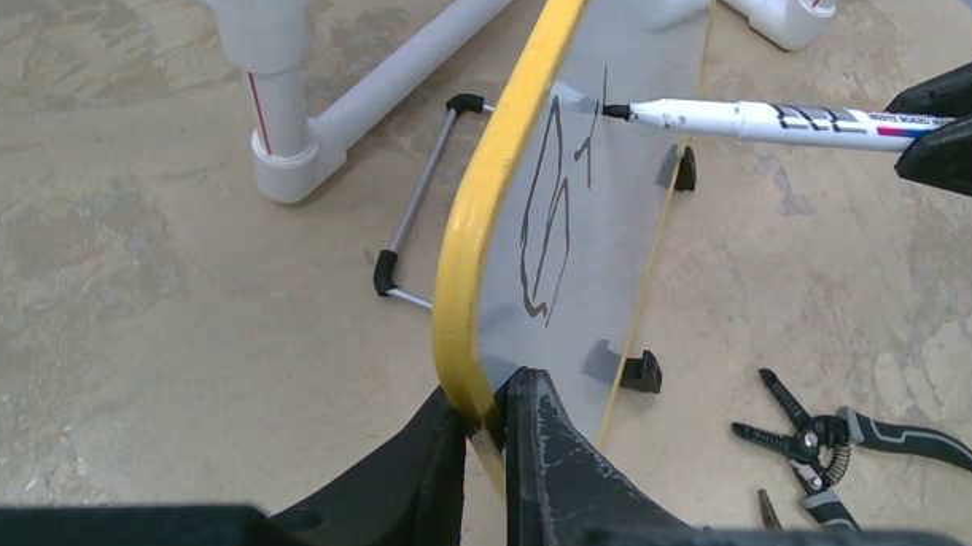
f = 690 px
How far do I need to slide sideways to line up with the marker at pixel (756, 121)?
Around 6.3 centimeters to the right.
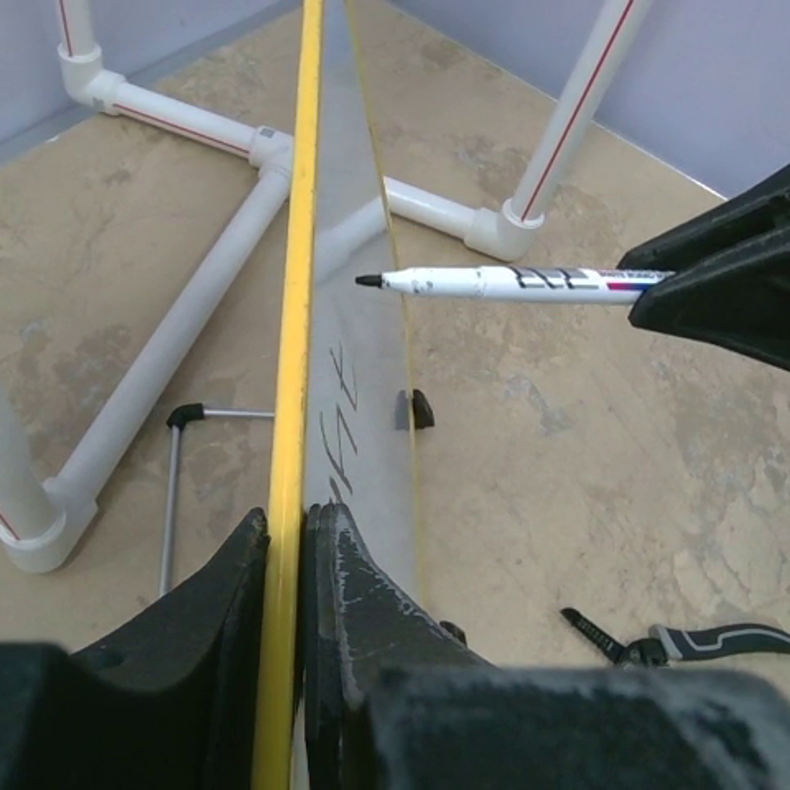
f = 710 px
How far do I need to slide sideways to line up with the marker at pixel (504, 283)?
Around 5.4 centimeters to the right.
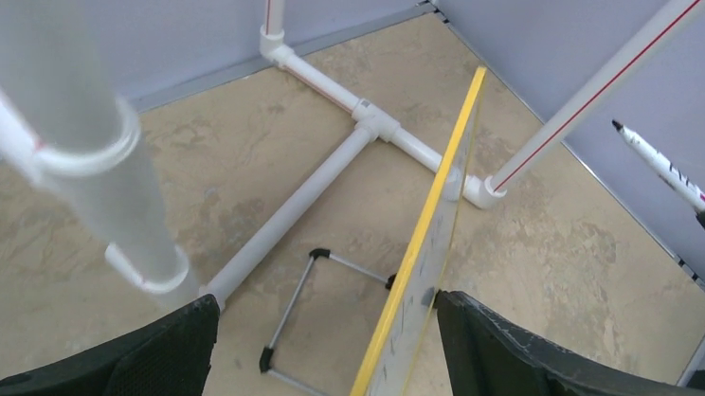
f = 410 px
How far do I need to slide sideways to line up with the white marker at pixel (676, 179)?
Around 20.4 centimeters to the right.
